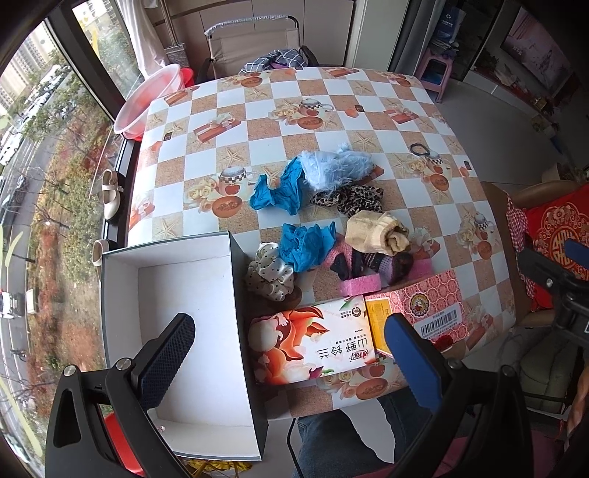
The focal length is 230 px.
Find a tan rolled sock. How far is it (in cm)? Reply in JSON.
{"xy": [376, 234], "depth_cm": 26.1}
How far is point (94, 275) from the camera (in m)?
1.12
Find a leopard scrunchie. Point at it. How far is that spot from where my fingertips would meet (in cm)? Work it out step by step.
Where the fingertips would meet: at (288, 309), depth ≈ 13.1 cm
Leopard scrunchie: at (350, 199), depth ≈ 35.1 cm
Ahead = object depth - fingertip depth = 35.1 - 13.1 = 22.0 cm
Right of the fingertips ≈ 10.0 cm
Down from the fingertips ≈ -11.9 cm
Distance = √(ahead² + right² + down²) = √(22.0² + 10.0² + (-11.9)²) = 26.9 cm
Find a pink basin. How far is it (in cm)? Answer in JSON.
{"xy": [147, 99], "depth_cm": 77.3}
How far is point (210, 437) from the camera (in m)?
0.23
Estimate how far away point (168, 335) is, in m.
0.08
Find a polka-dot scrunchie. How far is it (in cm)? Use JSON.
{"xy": [271, 274], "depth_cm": 28.8}
